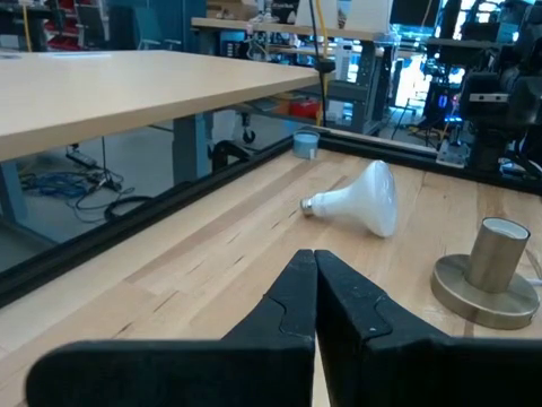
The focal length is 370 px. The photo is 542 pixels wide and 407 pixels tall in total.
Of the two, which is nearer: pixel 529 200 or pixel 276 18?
pixel 529 200

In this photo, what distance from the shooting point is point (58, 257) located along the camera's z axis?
1.175 ft

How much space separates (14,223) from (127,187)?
64.0 centimetres

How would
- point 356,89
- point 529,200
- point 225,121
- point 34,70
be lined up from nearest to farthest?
point 529,200 → point 34,70 → point 356,89 → point 225,121

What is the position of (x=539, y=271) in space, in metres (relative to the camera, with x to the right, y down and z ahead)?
(0.305, 0.078, 0.400)

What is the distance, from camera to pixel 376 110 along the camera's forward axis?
2490mm

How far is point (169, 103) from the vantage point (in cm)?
56.7

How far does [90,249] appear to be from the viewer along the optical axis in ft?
1.241

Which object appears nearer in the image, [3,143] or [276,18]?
[3,143]

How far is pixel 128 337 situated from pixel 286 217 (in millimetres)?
254

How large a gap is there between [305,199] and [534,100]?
1.053ft

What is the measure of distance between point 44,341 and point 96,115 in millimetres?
297

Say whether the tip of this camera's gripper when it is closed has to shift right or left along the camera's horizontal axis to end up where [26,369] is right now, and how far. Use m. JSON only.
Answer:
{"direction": "left", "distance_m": 0.181}

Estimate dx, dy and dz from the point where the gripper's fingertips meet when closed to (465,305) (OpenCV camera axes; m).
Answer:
(0.164, 0.073, 0.215)

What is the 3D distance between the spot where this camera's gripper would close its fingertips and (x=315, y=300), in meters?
0.035

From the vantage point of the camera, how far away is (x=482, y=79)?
0.504 metres

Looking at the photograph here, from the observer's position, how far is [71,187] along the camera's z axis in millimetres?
2231

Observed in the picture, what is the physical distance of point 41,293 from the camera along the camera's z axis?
0.320m

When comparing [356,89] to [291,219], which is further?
[356,89]

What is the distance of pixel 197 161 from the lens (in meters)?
1.179

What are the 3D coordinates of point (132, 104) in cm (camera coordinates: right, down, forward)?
(-20.3, -14.5, 54.3)

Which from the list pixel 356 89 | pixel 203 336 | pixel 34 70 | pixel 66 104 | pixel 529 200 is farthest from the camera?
pixel 356 89

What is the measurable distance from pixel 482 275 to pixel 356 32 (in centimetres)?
191.5

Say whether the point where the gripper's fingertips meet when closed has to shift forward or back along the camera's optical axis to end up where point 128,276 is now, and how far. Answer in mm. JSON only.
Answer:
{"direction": "forward", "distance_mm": 242}

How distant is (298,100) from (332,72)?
4.832 feet

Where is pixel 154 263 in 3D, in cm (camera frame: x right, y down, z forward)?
(-11.7, 6.1, 37.0)

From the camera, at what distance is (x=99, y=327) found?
281 mm
